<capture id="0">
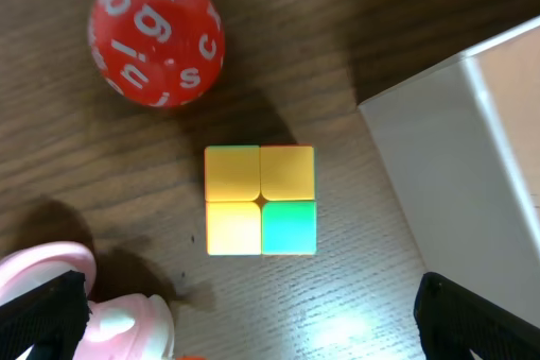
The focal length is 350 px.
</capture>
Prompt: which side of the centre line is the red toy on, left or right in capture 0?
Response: Left.

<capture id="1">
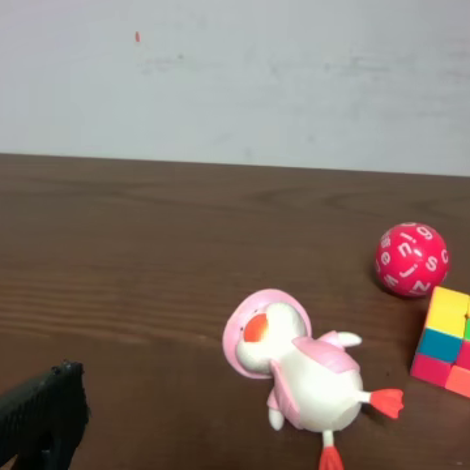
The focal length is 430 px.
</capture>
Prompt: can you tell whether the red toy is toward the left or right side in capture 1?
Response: Right.

